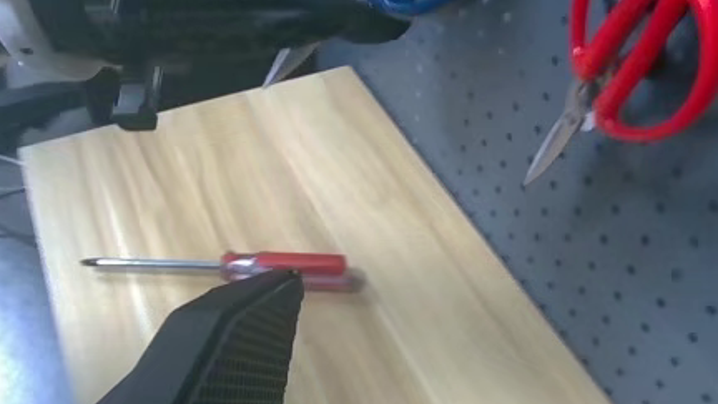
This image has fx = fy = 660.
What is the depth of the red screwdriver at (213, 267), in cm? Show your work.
Actual size ≈ 18.3 cm
Edge pixels: (82, 262), (349, 273)
Size in the image = sqrt((349 - 82)^2 + (273 - 262)^2) = 267 px
Distance = focal length * actual size / size in the image = 660 * 18.3 / 267 = 45.2 cm
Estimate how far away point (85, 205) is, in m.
0.488
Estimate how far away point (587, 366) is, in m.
0.424
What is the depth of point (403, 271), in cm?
47.3
